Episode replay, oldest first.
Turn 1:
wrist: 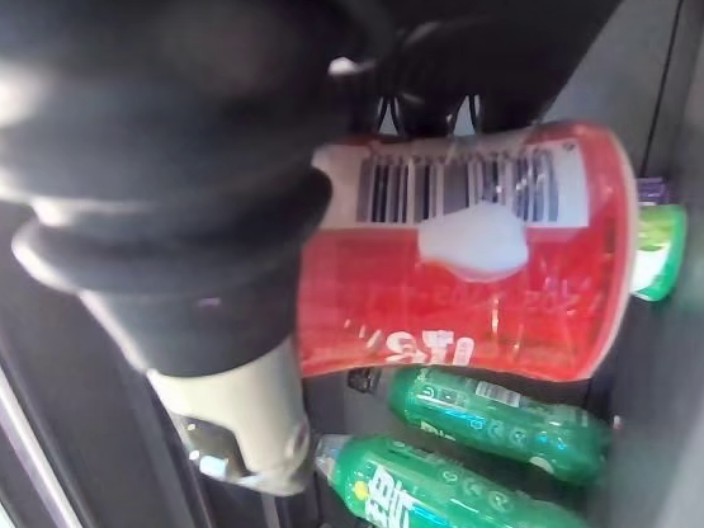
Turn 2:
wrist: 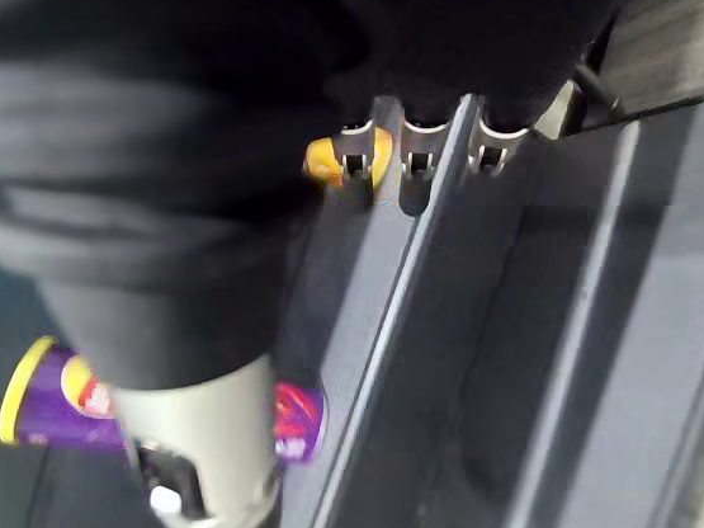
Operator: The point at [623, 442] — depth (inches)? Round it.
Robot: Close to 18 inches.
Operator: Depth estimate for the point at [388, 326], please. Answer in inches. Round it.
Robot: 14 inches, roughly.
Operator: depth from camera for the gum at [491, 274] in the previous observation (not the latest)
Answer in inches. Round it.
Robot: I'd estimate 3 inches.
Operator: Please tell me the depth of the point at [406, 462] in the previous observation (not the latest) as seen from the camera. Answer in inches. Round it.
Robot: I'd say 10 inches.
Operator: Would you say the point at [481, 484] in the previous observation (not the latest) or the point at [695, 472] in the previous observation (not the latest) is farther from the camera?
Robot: I'd go with the point at [481, 484] in the previous observation (not the latest).
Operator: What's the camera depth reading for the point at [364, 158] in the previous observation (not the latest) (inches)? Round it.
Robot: I'd estimate 3 inches.
